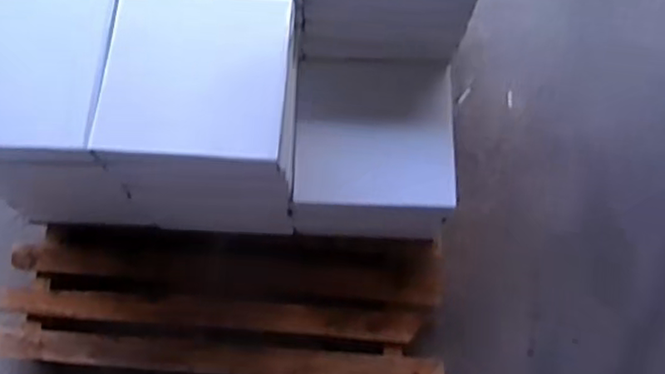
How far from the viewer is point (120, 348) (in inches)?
56.17

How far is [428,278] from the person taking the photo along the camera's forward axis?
1484 mm

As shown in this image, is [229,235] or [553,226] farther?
[553,226]

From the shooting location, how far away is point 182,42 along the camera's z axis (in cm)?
112.2

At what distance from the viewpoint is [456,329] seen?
1.57 meters

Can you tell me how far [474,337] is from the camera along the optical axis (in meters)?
1.55

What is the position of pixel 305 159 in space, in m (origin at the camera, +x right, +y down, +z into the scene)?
(-0.059, -0.059, 1.297)

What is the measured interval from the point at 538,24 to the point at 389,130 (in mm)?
707

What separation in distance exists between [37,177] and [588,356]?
4.399 feet

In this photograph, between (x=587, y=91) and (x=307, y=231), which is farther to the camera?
(x=587, y=91)

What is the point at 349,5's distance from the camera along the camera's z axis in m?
1.32

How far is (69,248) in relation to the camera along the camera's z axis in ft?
4.95

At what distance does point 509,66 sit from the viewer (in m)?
1.72

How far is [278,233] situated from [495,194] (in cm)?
56.2

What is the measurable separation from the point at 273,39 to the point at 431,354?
78.5 centimetres

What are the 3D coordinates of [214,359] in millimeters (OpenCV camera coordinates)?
(-269, 383, 1419)

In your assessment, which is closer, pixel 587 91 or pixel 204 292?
pixel 204 292

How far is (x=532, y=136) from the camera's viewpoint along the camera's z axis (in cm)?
166.3

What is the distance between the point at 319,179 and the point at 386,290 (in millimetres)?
347

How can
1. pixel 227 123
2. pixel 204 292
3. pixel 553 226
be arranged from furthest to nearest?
pixel 553 226
pixel 204 292
pixel 227 123

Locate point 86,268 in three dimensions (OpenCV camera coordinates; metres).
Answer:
(-0.592, 0.192, 1.489)

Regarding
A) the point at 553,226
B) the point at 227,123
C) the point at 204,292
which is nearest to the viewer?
the point at 227,123

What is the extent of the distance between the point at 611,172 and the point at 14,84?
1.39 metres
